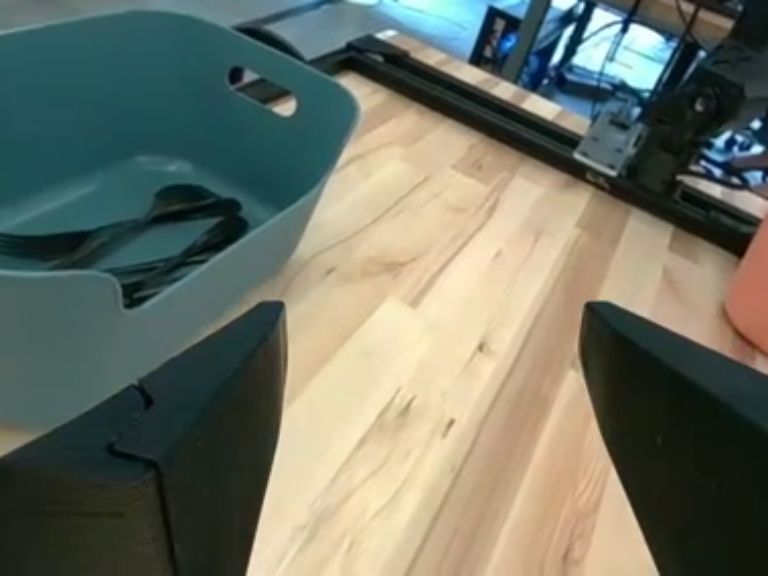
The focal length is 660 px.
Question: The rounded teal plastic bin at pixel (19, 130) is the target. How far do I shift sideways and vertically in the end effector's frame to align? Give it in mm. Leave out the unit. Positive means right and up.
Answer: (-229, -31)

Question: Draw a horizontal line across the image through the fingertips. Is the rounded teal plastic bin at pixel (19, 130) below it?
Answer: no

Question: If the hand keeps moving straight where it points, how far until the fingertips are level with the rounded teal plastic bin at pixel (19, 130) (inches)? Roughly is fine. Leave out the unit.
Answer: 12

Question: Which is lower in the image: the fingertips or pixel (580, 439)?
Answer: pixel (580, 439)

